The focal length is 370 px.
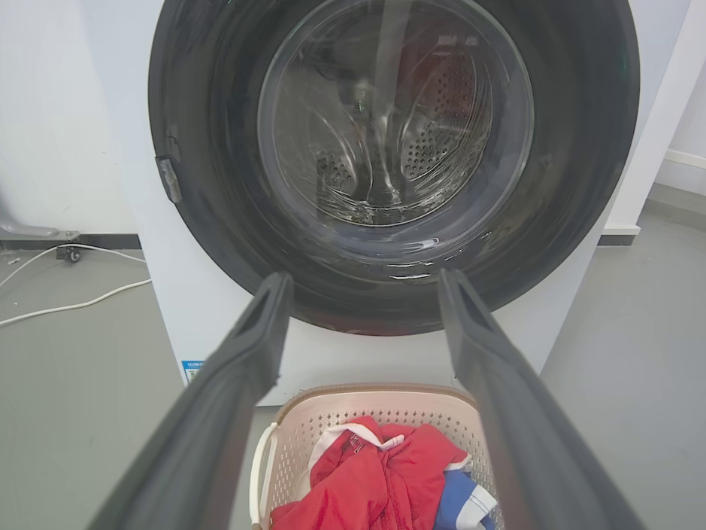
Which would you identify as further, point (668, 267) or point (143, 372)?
point (668, 267)

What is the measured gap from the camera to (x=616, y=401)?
0.685 metres

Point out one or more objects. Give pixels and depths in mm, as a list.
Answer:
- white washing machine (205, 327): 542 mm

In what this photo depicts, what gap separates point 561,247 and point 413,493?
349 mm

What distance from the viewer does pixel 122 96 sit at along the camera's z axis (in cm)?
36.9

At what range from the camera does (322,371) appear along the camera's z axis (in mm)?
601

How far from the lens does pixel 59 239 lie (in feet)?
3.506

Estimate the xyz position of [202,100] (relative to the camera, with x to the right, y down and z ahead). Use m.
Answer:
(-0.144, -0.158, 0.358)

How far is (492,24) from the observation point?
33.1cm

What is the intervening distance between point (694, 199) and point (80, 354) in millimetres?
2179

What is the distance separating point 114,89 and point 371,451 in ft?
1.673

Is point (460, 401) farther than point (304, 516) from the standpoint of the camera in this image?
Yes

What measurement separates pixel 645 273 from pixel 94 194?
5.307 feet

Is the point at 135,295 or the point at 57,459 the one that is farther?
the point at 135,295

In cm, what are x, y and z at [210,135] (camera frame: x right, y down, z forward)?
(-14.3, -13.0, 37.8)

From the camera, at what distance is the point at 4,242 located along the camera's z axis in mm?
1081

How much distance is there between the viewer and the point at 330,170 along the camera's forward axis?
46.8cm

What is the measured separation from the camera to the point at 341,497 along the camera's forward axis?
1.422ft
